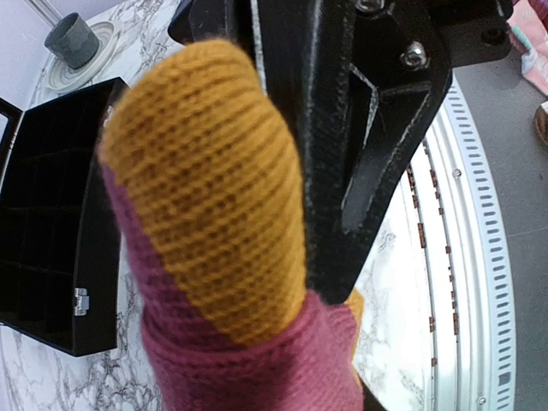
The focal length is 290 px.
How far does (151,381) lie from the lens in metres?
0.291

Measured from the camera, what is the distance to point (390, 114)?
67 mm

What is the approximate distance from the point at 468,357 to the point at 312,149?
0.338 m

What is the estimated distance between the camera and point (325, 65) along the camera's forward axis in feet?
0.133

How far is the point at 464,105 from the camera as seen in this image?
0.318 m

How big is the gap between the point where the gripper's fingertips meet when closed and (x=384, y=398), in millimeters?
245

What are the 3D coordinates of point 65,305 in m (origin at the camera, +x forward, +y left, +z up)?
(0.302, 0.288, -0.126)

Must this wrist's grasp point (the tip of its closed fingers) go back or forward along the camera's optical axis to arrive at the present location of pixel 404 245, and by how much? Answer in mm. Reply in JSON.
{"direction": "forward", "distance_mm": 197}

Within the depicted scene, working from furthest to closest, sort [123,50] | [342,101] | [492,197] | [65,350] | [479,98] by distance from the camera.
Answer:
[123,50], [479,98], [492,197], [65,350], [342,101]

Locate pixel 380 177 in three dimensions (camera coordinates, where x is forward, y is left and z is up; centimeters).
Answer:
(6.2, -2.3, 0.8)

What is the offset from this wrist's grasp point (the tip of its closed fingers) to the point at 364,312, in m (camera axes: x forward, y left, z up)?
(0.187, -0.087, -0.052)

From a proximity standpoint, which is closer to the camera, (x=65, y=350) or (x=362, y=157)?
(x=362, y=157)

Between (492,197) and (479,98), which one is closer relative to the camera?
(492,197)

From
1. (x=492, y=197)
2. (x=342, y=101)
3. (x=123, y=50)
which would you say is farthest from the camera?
(x=123, y=50)

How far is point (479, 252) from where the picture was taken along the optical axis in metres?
0.274

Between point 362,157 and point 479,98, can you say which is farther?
point 479,98

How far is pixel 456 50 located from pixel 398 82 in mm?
22

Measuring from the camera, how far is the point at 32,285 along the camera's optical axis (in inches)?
11.41

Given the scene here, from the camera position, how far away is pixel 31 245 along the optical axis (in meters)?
0.305

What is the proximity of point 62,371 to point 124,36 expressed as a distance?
2.032 ft

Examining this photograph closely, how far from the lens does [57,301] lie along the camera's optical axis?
294mm

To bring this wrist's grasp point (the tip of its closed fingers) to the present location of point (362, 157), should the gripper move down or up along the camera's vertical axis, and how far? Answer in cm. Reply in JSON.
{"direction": "up", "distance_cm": 6.6}

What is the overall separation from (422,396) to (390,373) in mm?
51

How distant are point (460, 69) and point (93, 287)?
568 mm

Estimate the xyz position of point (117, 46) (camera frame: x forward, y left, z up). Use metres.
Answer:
(0.452, 0.324, 0.329)

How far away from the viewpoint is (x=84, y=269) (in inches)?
10.53

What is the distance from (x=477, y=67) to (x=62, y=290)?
2.209 feet
